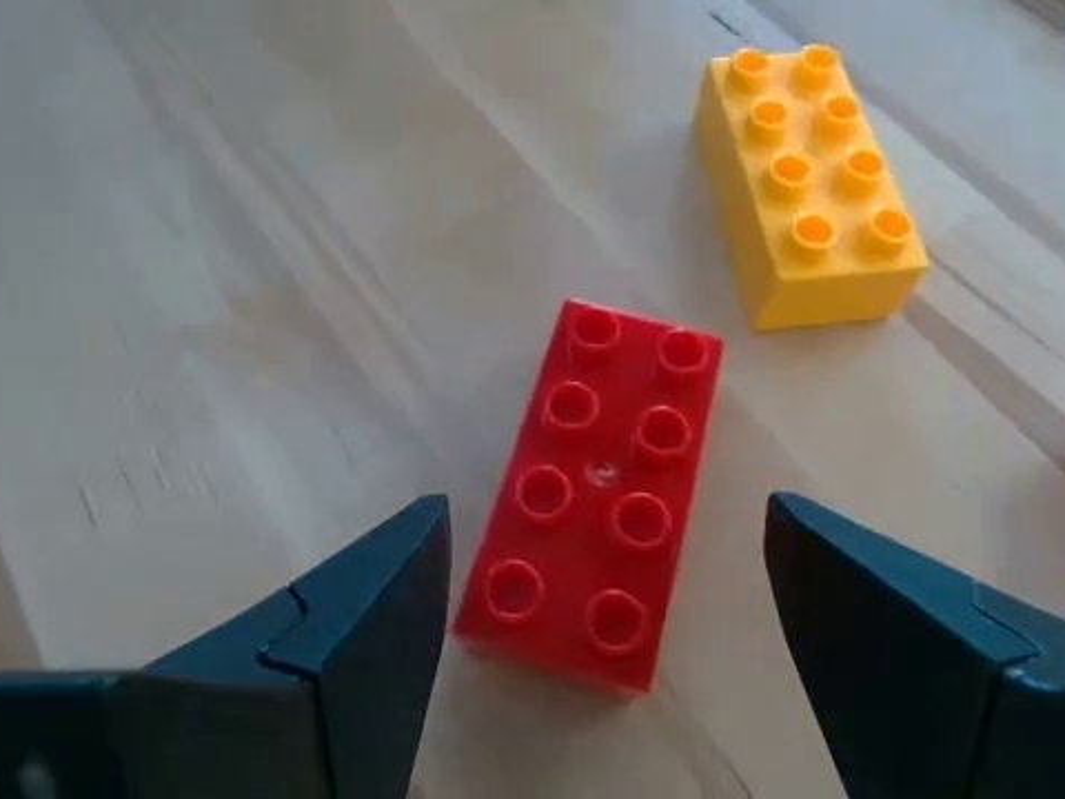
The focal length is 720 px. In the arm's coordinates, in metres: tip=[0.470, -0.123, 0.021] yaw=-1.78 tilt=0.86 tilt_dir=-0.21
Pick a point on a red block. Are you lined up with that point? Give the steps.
Red block: at (597, 493)
Where the gripper would land if lowered vertically: (614, 537)
Gap right in the image ≈ -0.003 m
Gap up in the image ≈ 0.008 m
Image right, in the arm's axes = (cos(yaw), sin(yaw)) = (cos(-1.78), sin(-1.78)) = (-0.208, -0.978)
Image up, in the arm's axes = (-sin(yaw), cos(yaw)) = (0.978, -0.208)
Move = gap right × image right + gap up × image up = -0.003 × (-0.208, -0.978) + 0.008 × (0.978, -0.208) = (0.008, 0.001) m
Target = tip + move = (0.470, -0.123) + (0.008, 0.001) = (0.478, -0.122) m
Length of the move = √(0.008² + 0.001²) = 0.008 m
Lined up (within 0.02 m)? 0.008 < 0.02, so yes
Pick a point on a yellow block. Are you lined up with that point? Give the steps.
Yellow block: at (810, 154)
Where the gripper would land if lowered vertically: (614, 537)
Gap right in the image ≈ 0.046 m
Gap up in the image ≈ 0.084 m
Image right, in the arm's axes = (cos(yaw), sin(yaw)) = (cos(-1.78), sin(-1.78)) = (-0.208, -0.978)
Image up, in the arm's axes = (-sin(yaw), cos(yaw)) = (0.978, -0.208)
Move = gap right × image right + gap up × image up = 0.046 × (-0.208, -0.978) + 0.084 × (0.978, -0.208) = (0.073, -0.062) m
Target = tip + move = (0.470, -0.123) + (0.073, -0.062) = (0.543, -0.185) m
Length of the move = √(0.073² + (-0.062)²) = 0.096 m
Lined up (within 0.02 m)? 0.096 ≥ 0.02, so no
